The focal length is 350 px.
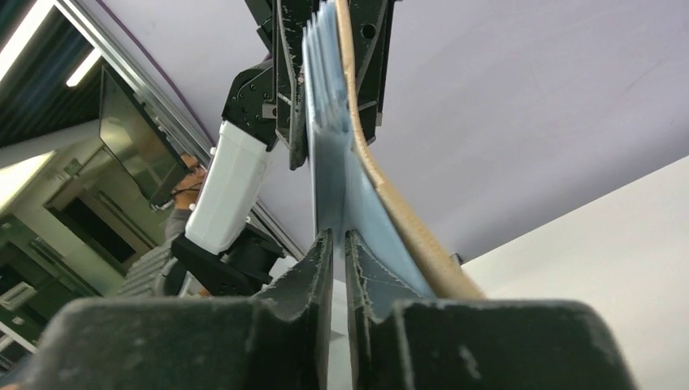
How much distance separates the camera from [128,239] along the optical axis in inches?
183.29

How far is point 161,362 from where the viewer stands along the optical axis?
31 mm

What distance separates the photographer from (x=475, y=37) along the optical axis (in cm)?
57.9

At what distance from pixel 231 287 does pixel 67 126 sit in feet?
15.505

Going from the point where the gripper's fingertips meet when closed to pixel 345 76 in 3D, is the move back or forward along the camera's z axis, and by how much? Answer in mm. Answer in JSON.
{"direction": "back", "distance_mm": 25}

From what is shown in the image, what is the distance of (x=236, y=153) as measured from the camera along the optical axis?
354 mm

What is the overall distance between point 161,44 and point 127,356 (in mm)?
763

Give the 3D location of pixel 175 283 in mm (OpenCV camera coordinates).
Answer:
(-271, 141, 568)

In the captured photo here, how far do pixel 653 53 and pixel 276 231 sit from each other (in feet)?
2.436

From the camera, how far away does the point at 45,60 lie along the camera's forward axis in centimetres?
283.4

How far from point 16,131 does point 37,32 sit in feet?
4.571

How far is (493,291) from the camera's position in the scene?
0.614 m

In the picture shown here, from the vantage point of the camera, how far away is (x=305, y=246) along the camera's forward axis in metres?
0.806

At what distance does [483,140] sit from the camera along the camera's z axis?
2.139ft

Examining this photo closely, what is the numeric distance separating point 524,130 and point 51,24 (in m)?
3.333

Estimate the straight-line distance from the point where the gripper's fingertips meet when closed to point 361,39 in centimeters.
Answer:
11.7

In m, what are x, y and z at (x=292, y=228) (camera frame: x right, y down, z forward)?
(-0.112, 0.073, 0.791)

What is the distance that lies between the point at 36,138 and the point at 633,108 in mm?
4928

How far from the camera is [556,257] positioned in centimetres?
58.2

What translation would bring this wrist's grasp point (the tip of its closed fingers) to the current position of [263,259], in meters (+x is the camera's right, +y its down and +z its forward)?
(-0.104, 0.068, 0.320)

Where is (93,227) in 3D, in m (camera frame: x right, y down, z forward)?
(-3.241, 0.400, 4.519)

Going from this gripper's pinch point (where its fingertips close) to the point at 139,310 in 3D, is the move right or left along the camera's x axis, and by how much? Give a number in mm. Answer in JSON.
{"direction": "left", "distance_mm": 18}

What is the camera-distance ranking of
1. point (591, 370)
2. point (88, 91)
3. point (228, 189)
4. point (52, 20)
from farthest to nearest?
1. point (88, 91)
2. point (52, 20)
3. point (228, 189)
4. point (591, 370)

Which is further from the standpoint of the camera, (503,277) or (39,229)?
(39,229)

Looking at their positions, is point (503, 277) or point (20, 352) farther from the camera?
point (20, 352)

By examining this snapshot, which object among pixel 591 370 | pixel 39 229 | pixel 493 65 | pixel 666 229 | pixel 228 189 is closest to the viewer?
pixel 591 370

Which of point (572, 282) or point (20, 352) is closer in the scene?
point (572, 282)
